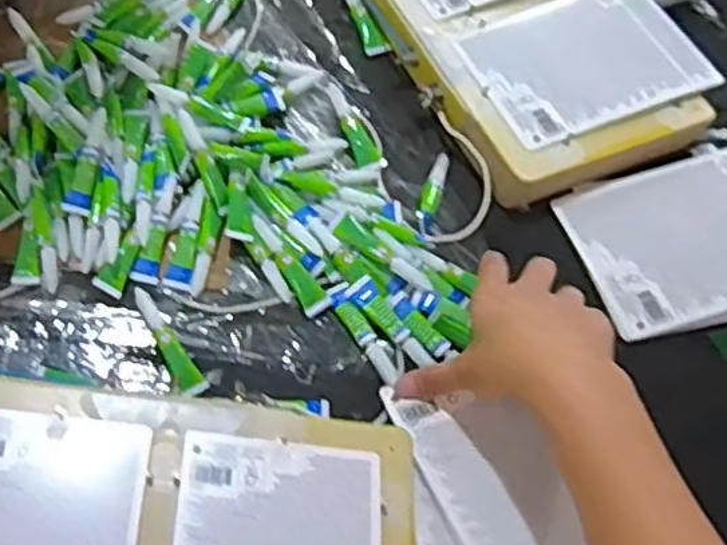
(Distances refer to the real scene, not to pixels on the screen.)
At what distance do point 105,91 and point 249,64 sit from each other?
119mm

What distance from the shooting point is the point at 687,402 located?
0.576 meters

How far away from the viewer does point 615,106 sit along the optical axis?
62.1 centimetres

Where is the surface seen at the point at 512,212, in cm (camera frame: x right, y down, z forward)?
(10.6, -4.5, 61.8)

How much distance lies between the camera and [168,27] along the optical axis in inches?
24.27

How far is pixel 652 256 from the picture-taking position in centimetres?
60.8

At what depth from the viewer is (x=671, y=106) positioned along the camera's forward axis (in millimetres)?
635

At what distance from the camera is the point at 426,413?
513mm

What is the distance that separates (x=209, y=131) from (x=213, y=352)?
166 mm

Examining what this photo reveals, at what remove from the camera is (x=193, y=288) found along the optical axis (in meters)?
0.527

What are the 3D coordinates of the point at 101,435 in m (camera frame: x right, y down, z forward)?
(-0.156, 0.098, 0.441)

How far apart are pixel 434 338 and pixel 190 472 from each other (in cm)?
18.9

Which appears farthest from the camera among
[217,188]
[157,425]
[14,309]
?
[217,188]

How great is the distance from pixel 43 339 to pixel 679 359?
1.421 feet

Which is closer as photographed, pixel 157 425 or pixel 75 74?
pixel 157 425

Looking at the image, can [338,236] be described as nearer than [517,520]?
No

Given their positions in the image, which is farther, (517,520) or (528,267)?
(528,267)

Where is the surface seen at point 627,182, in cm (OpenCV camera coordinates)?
(18.7, -6.7, 63.1)

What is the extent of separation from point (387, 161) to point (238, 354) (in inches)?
7.63

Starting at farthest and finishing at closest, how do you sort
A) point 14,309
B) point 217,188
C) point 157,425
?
point 217,188 → point 14,309 → point 157,425

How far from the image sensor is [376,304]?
54.6cm

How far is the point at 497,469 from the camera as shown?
49.1 centimetres

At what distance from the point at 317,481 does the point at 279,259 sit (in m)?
0.163
